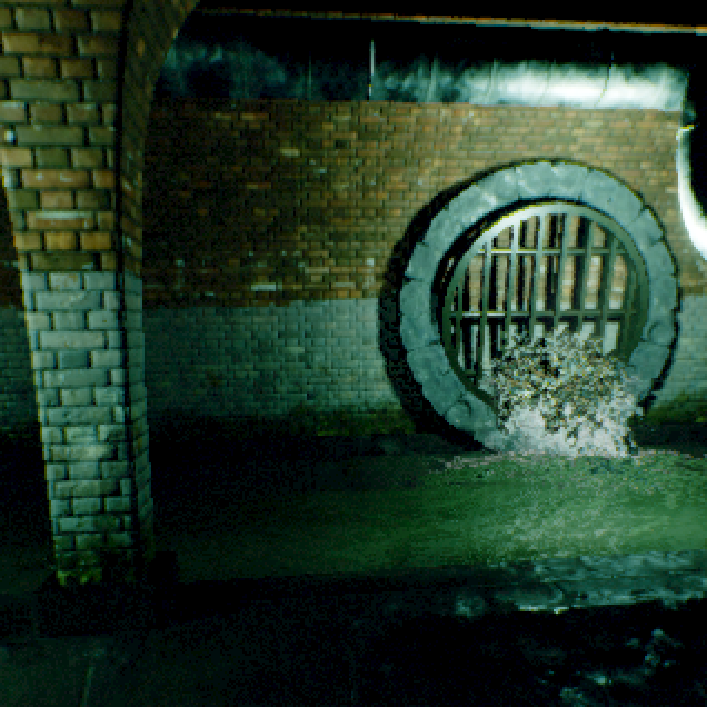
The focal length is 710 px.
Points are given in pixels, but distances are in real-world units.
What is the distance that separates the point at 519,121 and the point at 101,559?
6.58 m

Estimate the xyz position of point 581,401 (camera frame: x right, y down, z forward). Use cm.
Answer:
(288, 66, 884)

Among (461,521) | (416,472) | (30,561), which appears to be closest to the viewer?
(30,561)

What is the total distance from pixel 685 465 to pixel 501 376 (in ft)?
8.39

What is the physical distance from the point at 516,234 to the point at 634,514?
3.37m

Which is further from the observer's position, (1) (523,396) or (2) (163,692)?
(1) (523,396)

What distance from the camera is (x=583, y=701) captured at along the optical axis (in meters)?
3.13

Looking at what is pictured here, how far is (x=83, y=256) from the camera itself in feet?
11.6

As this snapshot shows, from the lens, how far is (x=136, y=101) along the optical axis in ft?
12.4

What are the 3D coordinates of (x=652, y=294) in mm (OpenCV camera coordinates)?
(3689, -656, 8772)

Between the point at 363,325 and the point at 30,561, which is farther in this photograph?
the point at 363,325

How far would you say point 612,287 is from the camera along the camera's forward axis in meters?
9.00

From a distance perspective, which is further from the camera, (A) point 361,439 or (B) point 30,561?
(A) point 361,439

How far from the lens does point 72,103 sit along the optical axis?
11.4 ft

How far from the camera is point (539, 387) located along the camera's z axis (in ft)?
29.4

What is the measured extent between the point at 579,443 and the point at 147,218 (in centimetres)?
576

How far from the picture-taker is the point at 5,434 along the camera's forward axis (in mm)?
8354

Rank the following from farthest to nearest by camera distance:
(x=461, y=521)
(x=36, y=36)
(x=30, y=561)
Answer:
(x=461, y=521) > (x=30, y=561) > (x=36, y=36)

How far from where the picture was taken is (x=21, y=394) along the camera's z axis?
8365mm

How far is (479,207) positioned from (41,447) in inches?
227

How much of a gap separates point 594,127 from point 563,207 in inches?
38.1

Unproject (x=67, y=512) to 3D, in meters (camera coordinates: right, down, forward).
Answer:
(-1.44, 0.83, 3.58)

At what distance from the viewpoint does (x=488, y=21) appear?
280 inches
